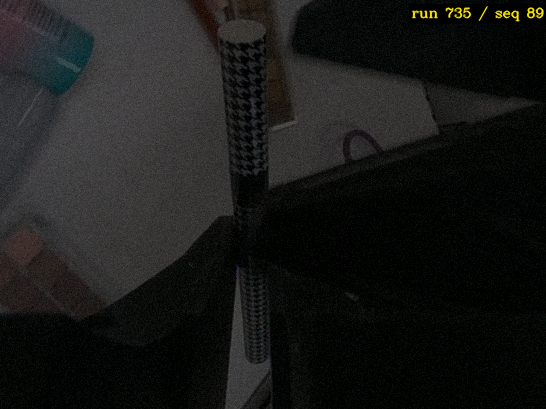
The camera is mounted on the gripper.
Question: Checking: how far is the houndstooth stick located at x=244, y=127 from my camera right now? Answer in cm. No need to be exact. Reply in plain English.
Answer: Looks like 10 centimetres.

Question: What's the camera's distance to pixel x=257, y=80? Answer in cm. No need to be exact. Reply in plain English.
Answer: The camera is 10 centimetres from pixel x=257, y=80.

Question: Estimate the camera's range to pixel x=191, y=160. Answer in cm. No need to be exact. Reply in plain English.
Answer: Its depth is about 38 centimetres.

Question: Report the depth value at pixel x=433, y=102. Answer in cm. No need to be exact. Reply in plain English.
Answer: Roughly 73 centimetres.

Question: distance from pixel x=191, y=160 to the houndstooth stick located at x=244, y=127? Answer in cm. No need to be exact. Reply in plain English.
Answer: Just about 28 centimetres.

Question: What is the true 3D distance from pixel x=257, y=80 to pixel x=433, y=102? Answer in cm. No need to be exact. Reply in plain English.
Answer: approx 69 centimetres

